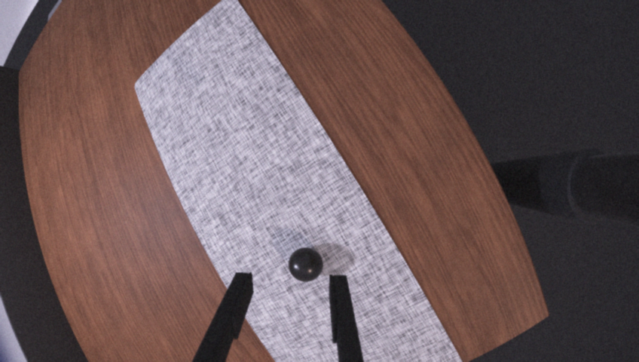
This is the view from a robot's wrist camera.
Which lies nearer to the arm's fingertips, the ball or pixel (253, 176)?
1) pixel (253, 176) 2) the ball
Answer:
2)
What's the lateral misalignment of pixel (291, 326) relative to the jaws?
1) 0.021 m to the right 2) 0.021 m to the left
Answer:
2)
Ignoring left-right and up-down, how far ahead of the fingers along the approach axis is pixel (291, 326)?
1) 0.196 m 2) 0.122 m 3) 0.316 m 4) 0.509 m
Answer:
1)
How much more forward travel do the fingers need to be level with pixel (289, 148)?
1) 0.236 m 2) 0.128 m 3) 0.435 m
Answer:
1)
